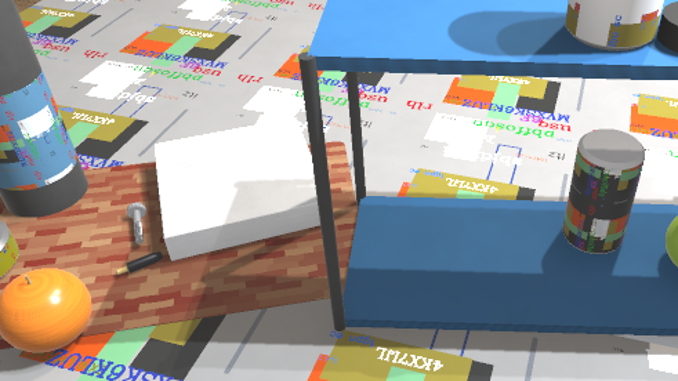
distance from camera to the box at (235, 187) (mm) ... 778
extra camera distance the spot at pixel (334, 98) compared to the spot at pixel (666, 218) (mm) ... 265
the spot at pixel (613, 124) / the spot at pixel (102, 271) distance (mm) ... 658
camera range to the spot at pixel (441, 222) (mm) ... 738
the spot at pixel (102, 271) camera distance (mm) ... 741
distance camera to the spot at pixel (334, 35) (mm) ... 491
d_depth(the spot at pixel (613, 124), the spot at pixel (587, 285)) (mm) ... 230
